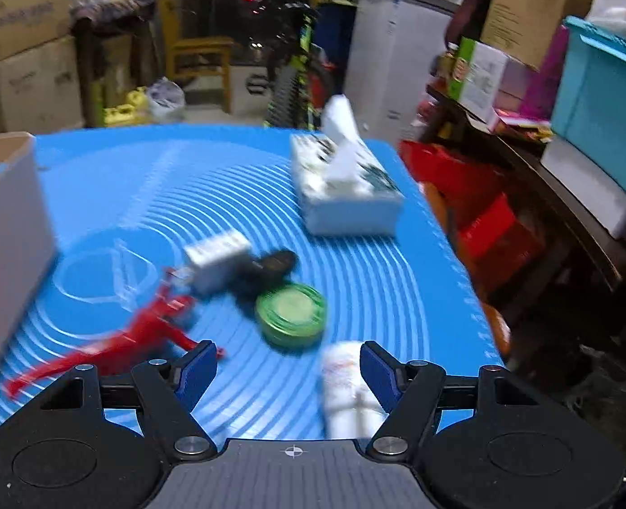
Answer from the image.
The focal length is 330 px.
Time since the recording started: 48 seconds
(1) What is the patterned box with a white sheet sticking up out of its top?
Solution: A tissue box
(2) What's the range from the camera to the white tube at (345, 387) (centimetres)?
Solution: ~17.8 cm
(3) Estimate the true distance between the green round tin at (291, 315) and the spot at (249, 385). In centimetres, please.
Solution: ~5.6 cm
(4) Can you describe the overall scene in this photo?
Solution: A black gripper faces a blue surface with curved white lines, on which sit a red figure-like object, a round green container, a white cylindrical item and a few other small things. Around it is a cluttered room with cardboard boxes, a wooden chair, a bicycle and a crowded shelf.
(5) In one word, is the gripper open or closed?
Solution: Open
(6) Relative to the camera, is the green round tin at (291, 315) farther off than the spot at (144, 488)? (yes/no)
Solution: Yes
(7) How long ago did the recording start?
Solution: The recording started 48 seconds ago.
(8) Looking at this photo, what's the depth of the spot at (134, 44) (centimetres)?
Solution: ~127.6 cm
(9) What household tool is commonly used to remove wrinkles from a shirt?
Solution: A clothes iron
